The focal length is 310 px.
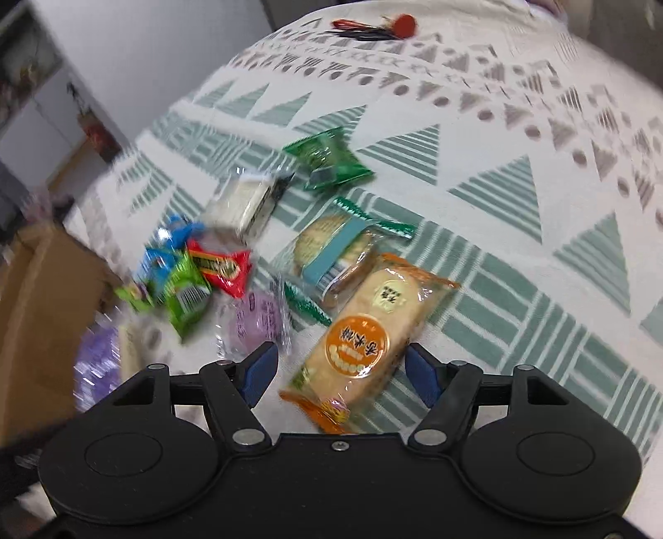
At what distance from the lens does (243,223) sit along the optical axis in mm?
215

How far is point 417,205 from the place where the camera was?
0.201 metres

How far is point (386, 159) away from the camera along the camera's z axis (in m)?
0.229

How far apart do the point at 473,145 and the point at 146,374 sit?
9.92 inches

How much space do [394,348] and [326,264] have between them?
0.205 ft

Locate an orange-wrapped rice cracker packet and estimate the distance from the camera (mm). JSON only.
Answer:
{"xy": [365, 331], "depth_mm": 141}

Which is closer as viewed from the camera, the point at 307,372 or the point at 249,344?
the point at 307,372

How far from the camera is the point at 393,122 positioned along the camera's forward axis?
252mm

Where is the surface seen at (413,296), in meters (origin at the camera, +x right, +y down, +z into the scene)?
(0.035, 0.012, 0.148)

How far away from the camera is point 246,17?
1086 mm

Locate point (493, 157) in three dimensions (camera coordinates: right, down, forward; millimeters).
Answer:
(117, -88, 204)

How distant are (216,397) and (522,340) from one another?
15.1 centimetres

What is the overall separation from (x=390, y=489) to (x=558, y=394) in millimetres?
57

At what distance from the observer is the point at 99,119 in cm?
110.4

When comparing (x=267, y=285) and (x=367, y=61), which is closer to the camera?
(x=267, y=285)

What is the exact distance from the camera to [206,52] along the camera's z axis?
107.5cm

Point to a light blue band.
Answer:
(332, 249)

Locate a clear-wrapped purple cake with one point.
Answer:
(256,319)

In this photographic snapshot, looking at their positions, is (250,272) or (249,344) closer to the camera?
(249,344)

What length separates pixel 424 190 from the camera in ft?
0.673
